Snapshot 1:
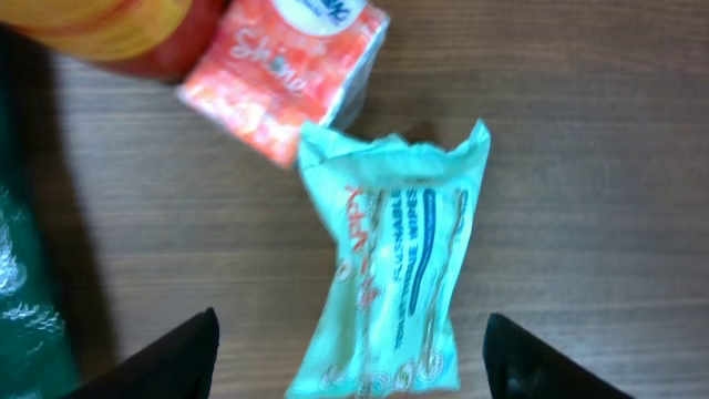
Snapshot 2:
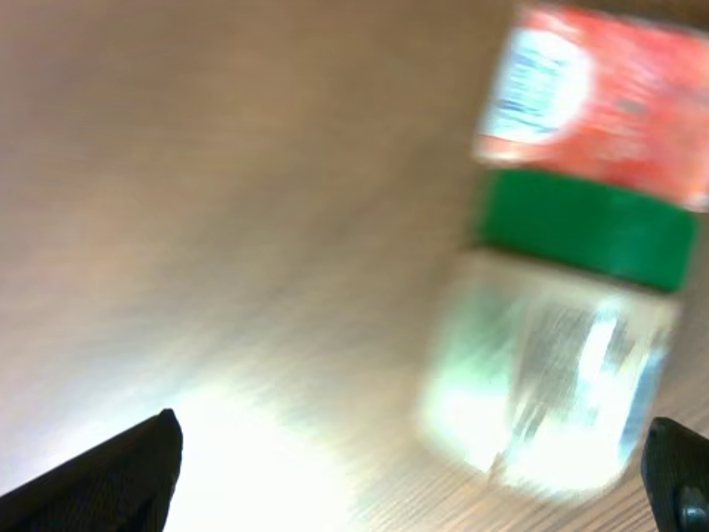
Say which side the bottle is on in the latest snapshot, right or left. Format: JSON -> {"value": "right"}
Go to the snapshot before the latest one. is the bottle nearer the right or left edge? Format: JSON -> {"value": "left"}
